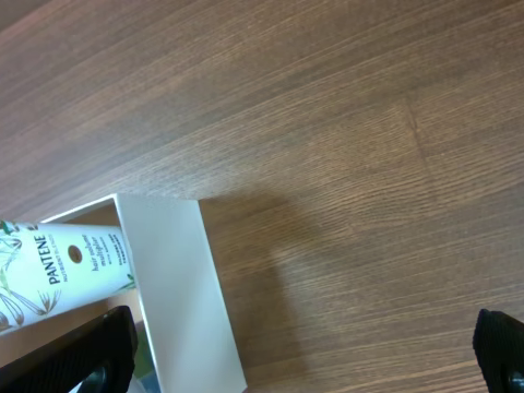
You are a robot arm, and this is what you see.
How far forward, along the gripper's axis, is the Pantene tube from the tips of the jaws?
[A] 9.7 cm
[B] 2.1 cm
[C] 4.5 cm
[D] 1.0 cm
[A]
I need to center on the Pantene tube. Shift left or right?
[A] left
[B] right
[A]
